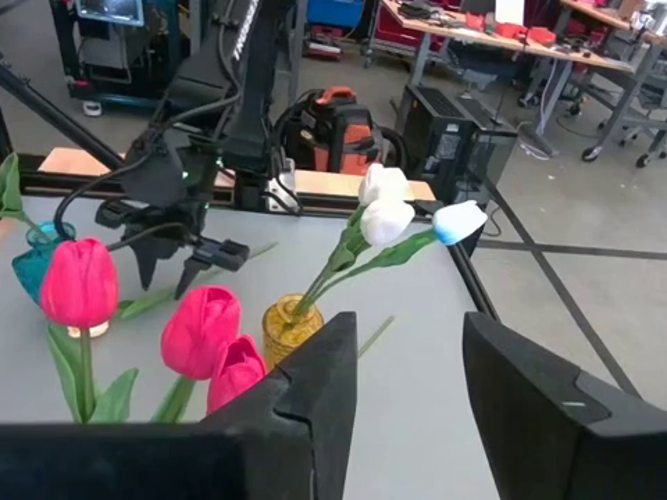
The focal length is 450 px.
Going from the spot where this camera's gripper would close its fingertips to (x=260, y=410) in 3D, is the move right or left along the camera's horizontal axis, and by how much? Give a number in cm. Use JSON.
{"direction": "left", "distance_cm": 2.9}

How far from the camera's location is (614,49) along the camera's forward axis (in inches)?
129.44

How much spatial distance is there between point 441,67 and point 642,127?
1.71 metres

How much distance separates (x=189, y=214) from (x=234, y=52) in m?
0.19

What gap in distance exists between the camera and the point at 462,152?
7.682ft

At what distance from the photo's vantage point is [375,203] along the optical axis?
34.9 centimetres

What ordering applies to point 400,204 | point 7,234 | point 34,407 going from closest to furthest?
point 400,204, point 34,407, point 7,234

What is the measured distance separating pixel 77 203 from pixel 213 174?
1.030 feet

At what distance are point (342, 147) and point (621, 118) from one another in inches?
105.89

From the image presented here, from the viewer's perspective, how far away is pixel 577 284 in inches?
87.09

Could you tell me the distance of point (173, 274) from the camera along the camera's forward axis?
656mm

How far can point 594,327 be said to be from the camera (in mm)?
1977

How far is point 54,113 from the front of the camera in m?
0.66

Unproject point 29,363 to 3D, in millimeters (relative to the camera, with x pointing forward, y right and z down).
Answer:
(525, -338, 127)

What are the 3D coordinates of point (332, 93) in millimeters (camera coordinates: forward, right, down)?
(1989, 0, -689)

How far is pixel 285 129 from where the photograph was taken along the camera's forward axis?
2.06 m

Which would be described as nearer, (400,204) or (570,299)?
(400,204)

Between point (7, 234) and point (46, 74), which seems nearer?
point (7, 234)

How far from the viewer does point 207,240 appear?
1.947ft

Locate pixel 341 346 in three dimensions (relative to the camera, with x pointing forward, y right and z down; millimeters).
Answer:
(84, 2, 18)

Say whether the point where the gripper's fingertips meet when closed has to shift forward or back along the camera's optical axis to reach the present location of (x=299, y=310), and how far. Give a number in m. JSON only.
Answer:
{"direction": "forward", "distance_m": 0.403}

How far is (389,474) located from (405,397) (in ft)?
0.34

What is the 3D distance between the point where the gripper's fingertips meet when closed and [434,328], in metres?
0.58

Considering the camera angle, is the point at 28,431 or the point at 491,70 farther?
the point at 491,70

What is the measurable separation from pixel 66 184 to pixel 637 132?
457.1 centimetres

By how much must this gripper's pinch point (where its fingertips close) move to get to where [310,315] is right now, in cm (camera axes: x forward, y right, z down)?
(42.2, -4.5, 5.8)

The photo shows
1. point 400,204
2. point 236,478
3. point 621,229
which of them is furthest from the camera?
point 621,229
